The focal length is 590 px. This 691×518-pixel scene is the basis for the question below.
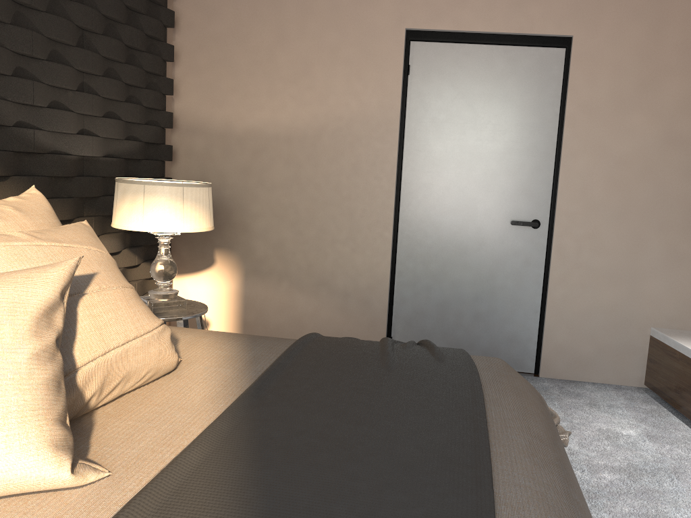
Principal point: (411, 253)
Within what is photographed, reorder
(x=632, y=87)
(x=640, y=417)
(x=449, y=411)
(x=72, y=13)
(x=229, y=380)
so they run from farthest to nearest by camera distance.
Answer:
1. (x=632, y=87)
2. (x=640, y=417)
3. (x=72, y=13)
4. (x=229, y=380)
5. (x=449, y=411)

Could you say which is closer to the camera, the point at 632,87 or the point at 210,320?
the point at 632,87

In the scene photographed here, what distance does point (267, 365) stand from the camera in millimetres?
1766

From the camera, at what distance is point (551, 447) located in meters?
1.53

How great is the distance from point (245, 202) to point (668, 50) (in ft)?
8.97

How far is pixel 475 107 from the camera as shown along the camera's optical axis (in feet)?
12.0

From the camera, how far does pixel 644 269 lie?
11.9 ft

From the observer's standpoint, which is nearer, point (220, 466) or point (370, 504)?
point (370, 504)

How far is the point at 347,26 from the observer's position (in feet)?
11.9

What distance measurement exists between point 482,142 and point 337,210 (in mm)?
1011

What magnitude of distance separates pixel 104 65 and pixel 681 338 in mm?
3441

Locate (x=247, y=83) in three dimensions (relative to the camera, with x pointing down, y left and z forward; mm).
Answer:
(-1067, 1030, 3744)

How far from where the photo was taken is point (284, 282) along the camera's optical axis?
3.88m

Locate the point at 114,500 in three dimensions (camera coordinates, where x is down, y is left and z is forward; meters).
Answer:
(0.43, 0.51, 1.03)

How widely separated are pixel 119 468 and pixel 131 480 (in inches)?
2.3

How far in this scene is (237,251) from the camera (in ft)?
12.7

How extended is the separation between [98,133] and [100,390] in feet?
6.77

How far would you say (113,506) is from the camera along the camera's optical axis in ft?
3.32

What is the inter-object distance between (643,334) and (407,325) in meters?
1.48

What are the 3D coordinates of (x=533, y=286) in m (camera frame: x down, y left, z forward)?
(0.21, -0.78, 3.75)

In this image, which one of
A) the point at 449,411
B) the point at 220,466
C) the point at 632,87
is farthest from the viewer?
the point at 632,87

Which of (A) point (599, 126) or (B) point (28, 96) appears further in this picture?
(A) point (599, 126)

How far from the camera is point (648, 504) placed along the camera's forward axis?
2318 millimetres
